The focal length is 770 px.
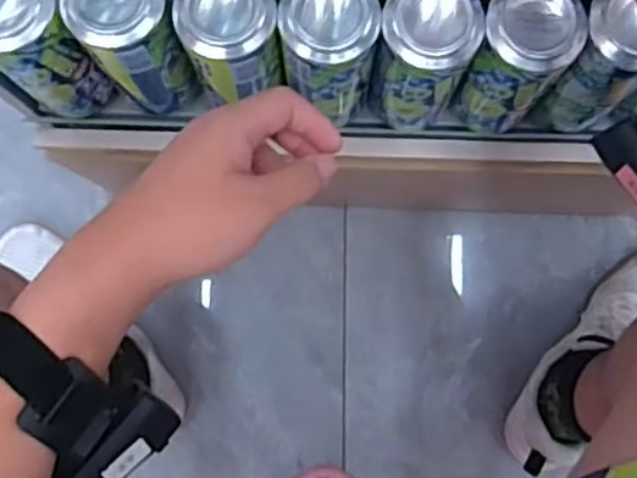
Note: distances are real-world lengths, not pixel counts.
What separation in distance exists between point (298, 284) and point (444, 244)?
0.186 metres

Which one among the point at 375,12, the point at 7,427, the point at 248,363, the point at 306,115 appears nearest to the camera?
the point at 7,427

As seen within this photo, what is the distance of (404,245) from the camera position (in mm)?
936

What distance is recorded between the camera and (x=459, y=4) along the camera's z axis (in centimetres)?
47.9

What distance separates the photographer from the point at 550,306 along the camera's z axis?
3.079 feet

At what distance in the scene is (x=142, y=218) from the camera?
1.171 ft

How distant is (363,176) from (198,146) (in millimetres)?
584

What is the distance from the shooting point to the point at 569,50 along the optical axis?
487 mm

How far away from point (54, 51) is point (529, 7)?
0.316 meters

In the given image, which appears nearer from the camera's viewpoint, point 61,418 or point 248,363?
point 61,418

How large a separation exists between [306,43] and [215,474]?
23.32 inches

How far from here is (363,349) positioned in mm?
931

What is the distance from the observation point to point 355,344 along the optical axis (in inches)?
36.70

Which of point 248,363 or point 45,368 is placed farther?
point 248,363

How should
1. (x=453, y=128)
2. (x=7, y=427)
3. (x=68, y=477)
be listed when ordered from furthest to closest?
(x=453, y=128) > (x=68, y=477) > (x=7, y=427)

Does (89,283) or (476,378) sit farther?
(476,378)

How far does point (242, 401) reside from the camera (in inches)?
36.46

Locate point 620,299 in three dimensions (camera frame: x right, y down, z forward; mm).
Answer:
(349, 70, 876)

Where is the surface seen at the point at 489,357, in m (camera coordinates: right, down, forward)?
(0.210, 0.145, 0.935)

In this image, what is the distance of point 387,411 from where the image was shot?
3.034 feet

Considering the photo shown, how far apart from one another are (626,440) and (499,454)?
49.1 centimetres

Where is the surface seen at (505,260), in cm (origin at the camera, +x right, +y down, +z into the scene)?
(23.4, 2.7, 95.2)

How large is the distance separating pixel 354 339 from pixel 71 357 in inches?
24.18
